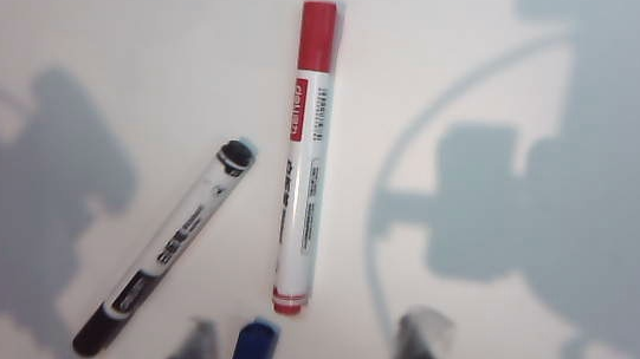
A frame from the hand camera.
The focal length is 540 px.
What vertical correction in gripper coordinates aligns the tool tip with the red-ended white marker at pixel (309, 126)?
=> down by 0.050 meters
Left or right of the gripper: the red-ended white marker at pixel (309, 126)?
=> left
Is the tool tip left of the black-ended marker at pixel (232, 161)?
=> no
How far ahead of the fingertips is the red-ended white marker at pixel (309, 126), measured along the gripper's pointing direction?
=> approx. 0.141 meters
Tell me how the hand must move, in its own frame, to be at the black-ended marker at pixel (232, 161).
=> left by 0.054 meters; down by 0.070 meters; forward by 0.141 meters
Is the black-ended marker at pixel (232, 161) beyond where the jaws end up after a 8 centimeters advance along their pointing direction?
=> yes
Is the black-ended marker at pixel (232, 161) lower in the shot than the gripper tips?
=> no
